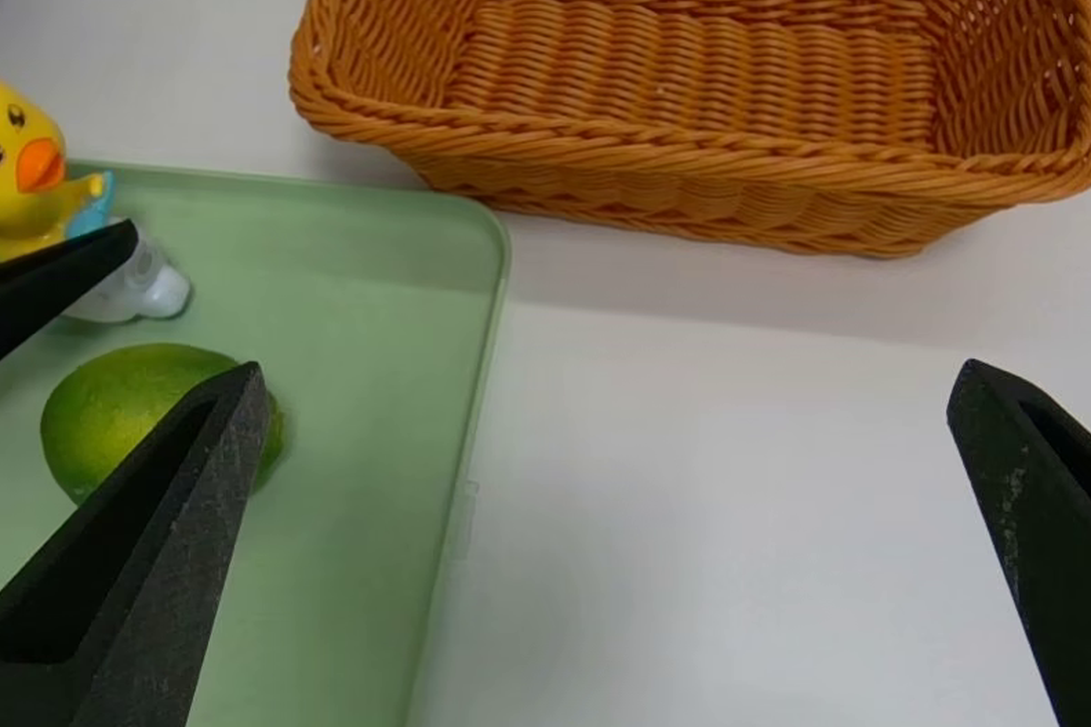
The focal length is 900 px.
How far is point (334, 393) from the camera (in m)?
0.37
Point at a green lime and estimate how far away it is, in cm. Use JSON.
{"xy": [113, 397], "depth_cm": 30.3}
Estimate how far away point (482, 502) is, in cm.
34.8
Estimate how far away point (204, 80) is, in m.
0.46
